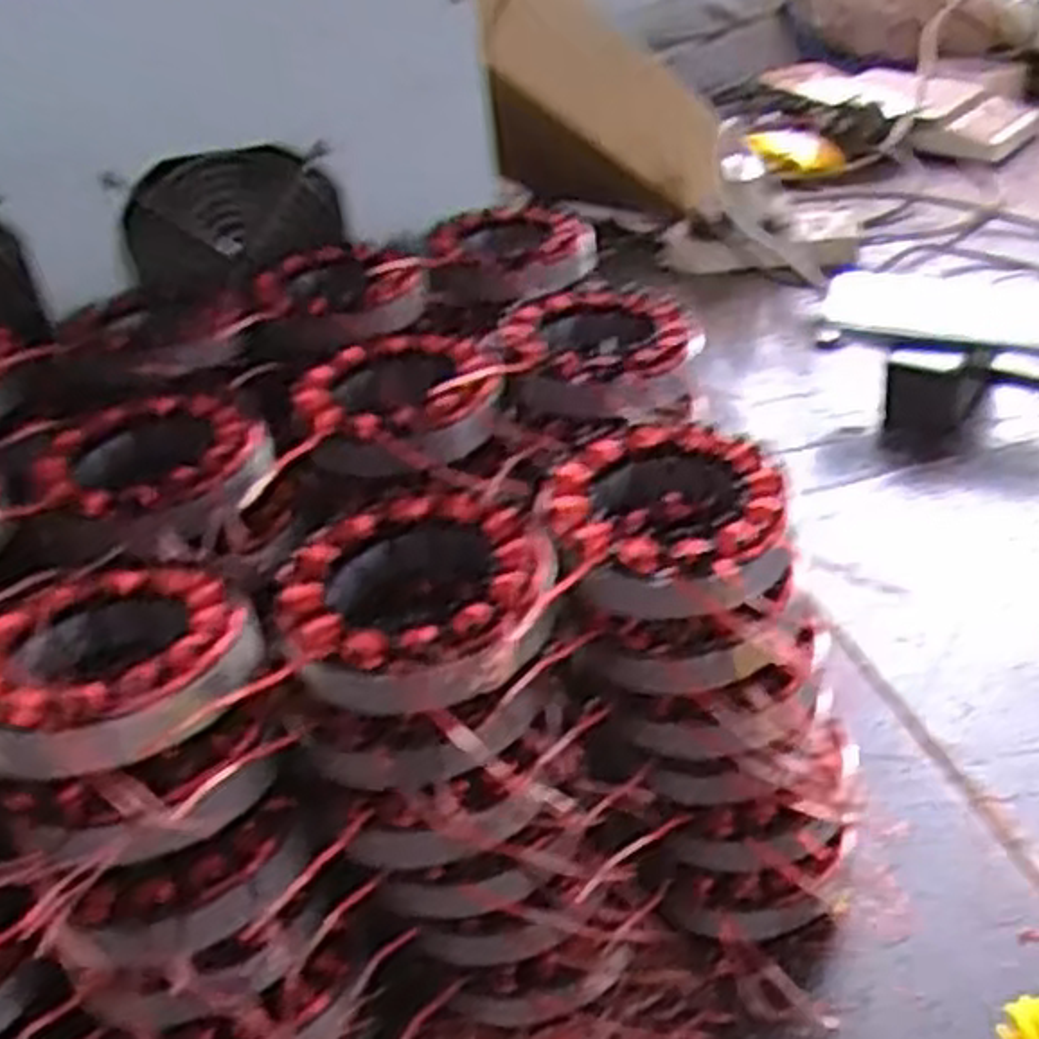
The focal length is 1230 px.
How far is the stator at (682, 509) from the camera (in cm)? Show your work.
Opposite edges: (542, 514), (788, 514)
Physical size ≈ 8.6 cm
Size in pixels = 788 - 542 = 246 px
Distance = focal length · physical size / size in pixels = 1230 · 8.6 / 246 = 43.0 cm
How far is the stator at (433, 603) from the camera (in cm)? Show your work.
Opposite edges: (272, 601), (554, 601)
Physical size ≈ 9.3 cm
Size in pixels = 554 - 272 = 282 px
Distance = focal length · physical size / size in pixels = 1230 · 9.3 / 282 = 40.6 cm
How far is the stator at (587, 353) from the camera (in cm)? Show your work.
Opposite edges: (498, 344), (704, 344)
Physical size ≈ 9.3 cm
Size in pixels = 704 - 498 = 206 px
Distance = focal length · physical size / size in pixels = 1230 · 9.3 / 206 = 55.5 cm
